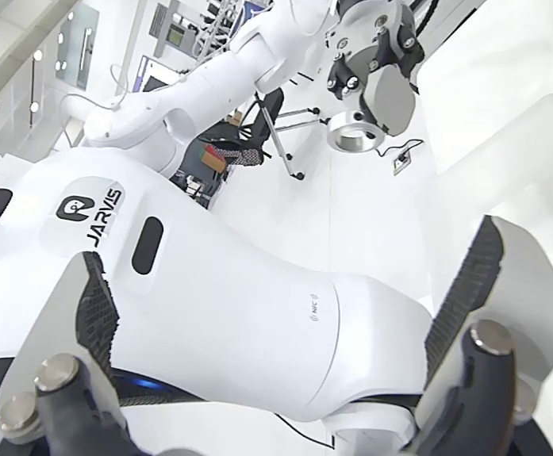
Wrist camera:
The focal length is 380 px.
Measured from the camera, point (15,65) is 4.81 metres away.
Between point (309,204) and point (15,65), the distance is 4.42 metres.
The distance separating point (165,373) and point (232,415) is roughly 2.34 metres.
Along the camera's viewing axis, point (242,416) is 2.33 metres out.
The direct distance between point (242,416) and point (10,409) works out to 2.53 metres.
